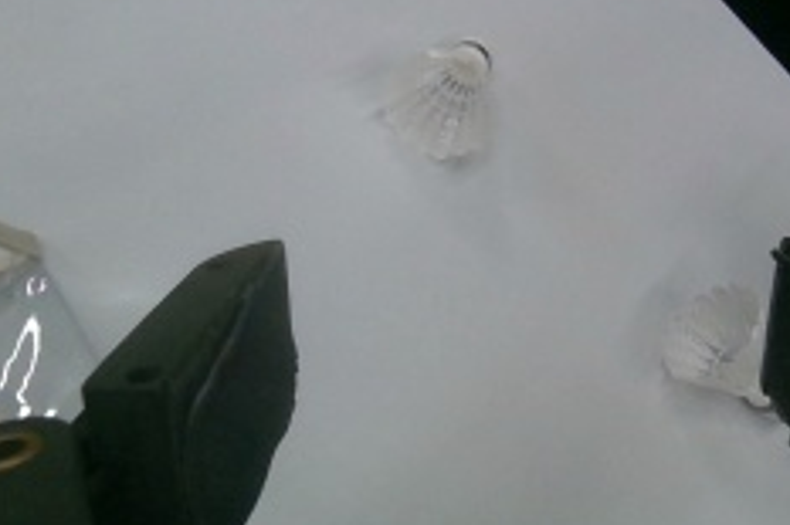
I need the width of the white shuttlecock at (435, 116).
0.054 m.
